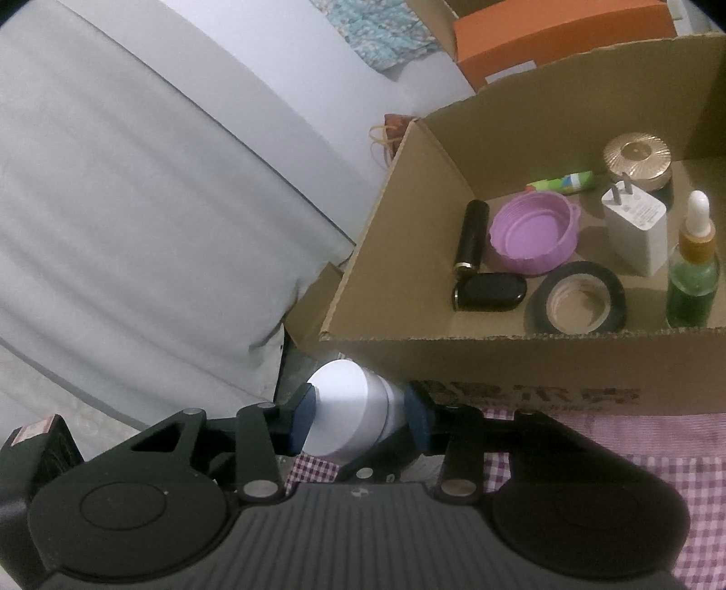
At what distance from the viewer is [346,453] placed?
0.416ft

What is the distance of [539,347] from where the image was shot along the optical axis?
104 millimetres

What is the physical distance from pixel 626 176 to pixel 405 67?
126.9 centimetres

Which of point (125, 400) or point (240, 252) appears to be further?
point (240, 252)

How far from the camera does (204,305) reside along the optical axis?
99.3 centimetres

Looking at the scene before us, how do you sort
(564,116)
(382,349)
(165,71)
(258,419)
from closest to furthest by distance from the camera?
1. (258,419)
2. (382,349)
3. (564,116)
4. (165,71)

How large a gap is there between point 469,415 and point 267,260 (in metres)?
1.12

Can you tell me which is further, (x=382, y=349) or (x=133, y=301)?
(x=133, y=301)

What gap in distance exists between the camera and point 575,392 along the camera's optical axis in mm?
131

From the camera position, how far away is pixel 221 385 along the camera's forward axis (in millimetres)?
974

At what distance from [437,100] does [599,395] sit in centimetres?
138.5

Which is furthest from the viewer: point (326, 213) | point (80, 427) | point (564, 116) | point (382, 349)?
point (326, 213)

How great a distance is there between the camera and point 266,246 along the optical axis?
3.697 ft

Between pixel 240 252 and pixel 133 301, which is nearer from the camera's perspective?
pixel 133 301

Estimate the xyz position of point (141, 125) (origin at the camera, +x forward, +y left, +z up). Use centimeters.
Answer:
(78.0, 67.9, 57.5)

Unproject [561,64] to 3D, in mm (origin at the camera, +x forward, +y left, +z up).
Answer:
(159, -140, 172)

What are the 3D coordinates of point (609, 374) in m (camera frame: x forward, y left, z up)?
(0.103, -0.095, -0.025)

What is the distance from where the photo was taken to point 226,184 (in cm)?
100.2

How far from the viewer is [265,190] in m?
1.09

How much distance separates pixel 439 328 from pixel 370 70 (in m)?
1.24

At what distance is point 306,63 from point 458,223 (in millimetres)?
930

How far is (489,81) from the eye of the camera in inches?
17.38

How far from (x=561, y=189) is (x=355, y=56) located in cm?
117.2
